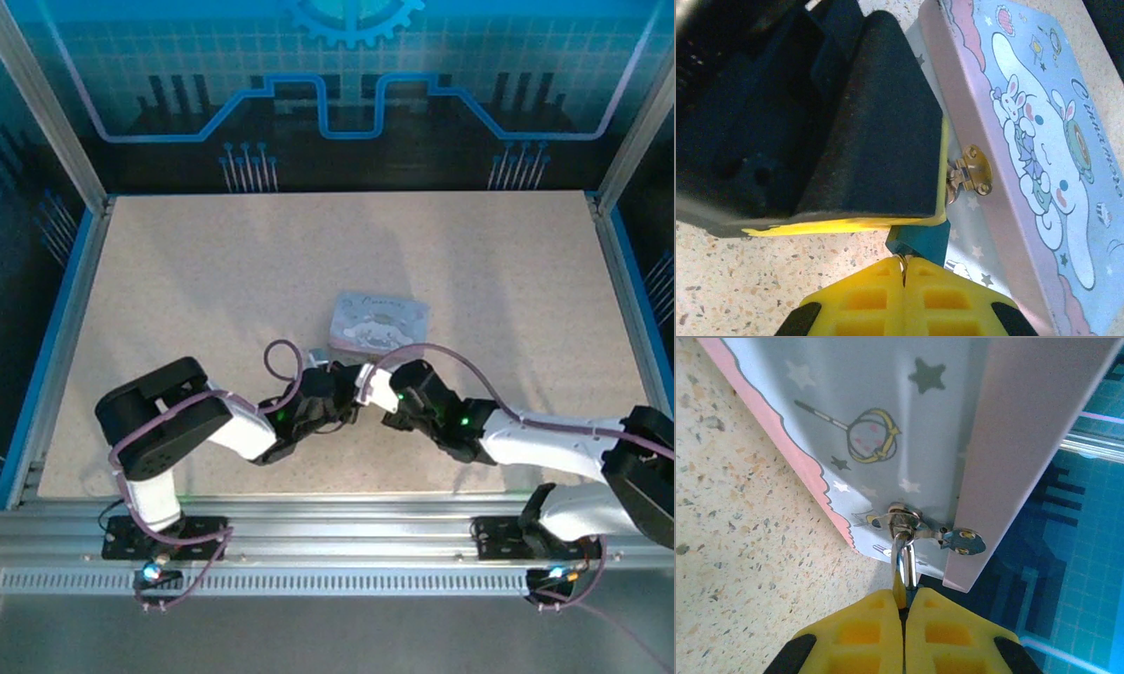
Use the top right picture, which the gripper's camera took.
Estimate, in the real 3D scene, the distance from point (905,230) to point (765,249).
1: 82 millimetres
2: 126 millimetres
1
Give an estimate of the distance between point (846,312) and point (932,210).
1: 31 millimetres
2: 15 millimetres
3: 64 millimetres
1
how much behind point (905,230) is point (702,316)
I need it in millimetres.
24 millimetres
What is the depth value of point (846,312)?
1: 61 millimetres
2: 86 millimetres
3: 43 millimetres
1
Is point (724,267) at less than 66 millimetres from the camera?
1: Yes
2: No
2
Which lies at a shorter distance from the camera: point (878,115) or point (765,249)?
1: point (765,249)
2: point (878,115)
2
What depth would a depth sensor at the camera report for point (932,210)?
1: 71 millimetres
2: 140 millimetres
1
